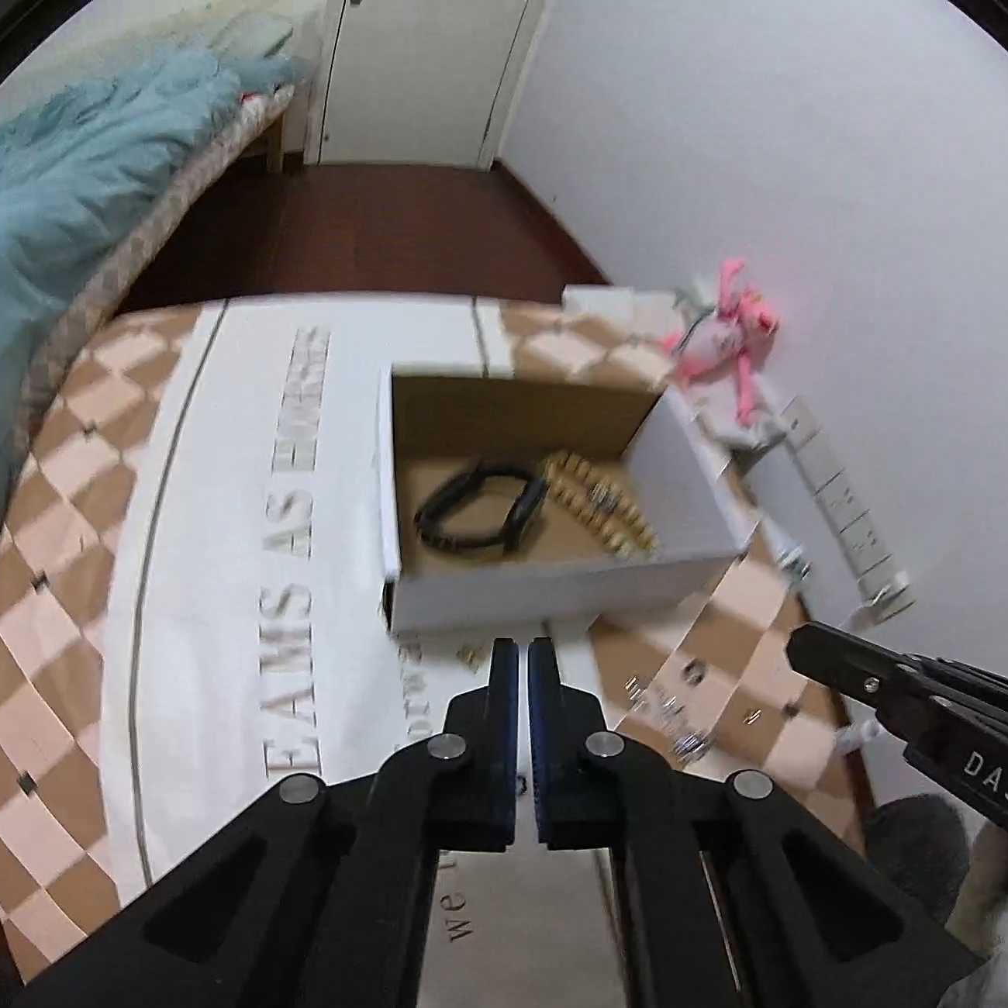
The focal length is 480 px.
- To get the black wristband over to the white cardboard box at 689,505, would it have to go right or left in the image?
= right
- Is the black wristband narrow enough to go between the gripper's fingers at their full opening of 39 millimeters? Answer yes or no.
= no
